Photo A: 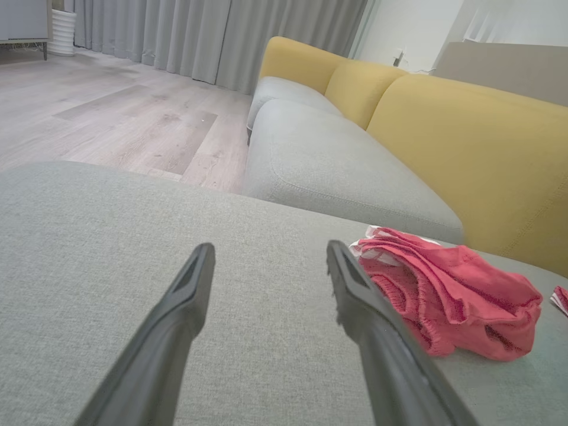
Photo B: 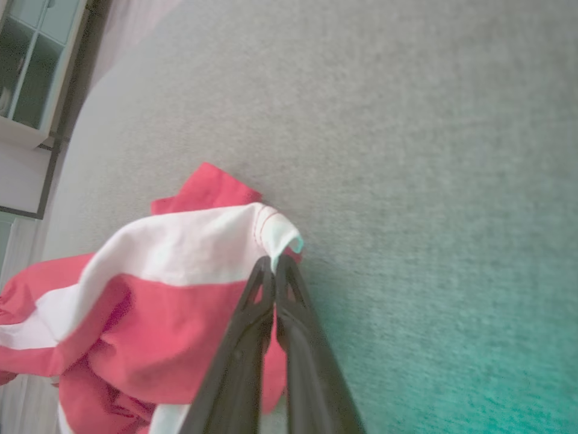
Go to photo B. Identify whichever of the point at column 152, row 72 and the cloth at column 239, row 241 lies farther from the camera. The point at column 152, row 72
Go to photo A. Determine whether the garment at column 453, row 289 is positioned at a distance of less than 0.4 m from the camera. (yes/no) Yes
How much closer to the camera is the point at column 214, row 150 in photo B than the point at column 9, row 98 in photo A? 1.21 m
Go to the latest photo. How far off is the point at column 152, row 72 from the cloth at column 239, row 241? Approx. 0.25 m
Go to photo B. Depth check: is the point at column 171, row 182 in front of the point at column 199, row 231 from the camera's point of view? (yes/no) No
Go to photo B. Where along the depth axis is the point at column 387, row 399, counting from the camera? Approx. 0.09 m
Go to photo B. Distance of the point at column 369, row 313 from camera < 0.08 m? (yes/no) No
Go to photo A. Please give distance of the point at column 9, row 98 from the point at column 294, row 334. Approx. 1.96 m
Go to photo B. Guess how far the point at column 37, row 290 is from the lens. Approx. 0.17 m
